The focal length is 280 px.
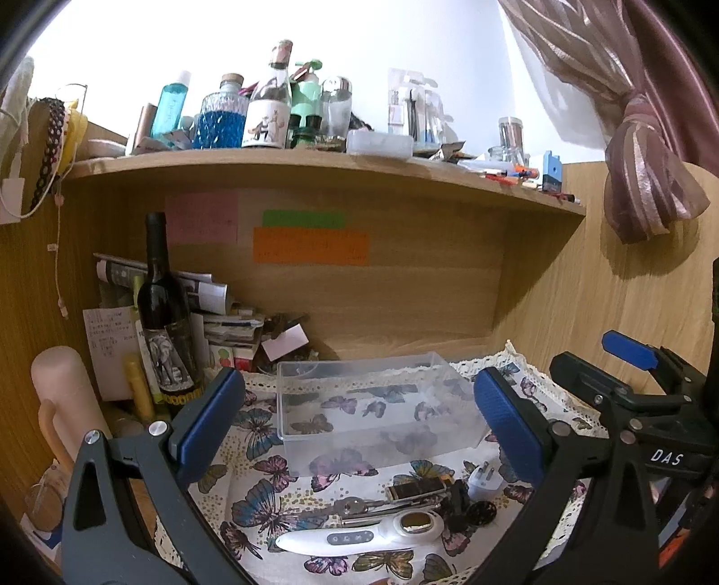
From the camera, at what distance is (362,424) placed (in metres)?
0.36

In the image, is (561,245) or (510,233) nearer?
(561,245)

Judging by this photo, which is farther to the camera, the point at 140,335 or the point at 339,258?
the point at 339,258

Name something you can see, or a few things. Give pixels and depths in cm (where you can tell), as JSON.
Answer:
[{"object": "dark lighter", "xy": [418, 490], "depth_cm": 23.9}, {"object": "white thermometer", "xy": [360, 537]}, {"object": "empty clear bin", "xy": [374, 409]}, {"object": "butterfly cloth", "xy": [265, 490], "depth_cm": 22.7}]

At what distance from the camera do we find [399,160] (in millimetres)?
255

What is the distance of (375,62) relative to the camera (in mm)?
421

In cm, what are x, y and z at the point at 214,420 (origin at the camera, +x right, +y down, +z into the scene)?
(-4.9, 4.4, 7.6)

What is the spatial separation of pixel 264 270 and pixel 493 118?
0.60 m

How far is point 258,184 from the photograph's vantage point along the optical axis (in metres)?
0.39

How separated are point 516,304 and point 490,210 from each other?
0.690 feet

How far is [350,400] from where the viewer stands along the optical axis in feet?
1.38

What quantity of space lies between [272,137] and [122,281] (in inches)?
11.28

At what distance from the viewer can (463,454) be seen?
30.2cm

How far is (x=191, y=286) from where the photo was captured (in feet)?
1.06

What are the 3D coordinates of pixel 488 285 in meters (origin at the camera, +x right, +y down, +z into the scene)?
(0.288, -0.011, 0.576)

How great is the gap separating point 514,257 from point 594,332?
0.25 meters

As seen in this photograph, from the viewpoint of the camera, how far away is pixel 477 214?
52.7 cm

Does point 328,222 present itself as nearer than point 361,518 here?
No
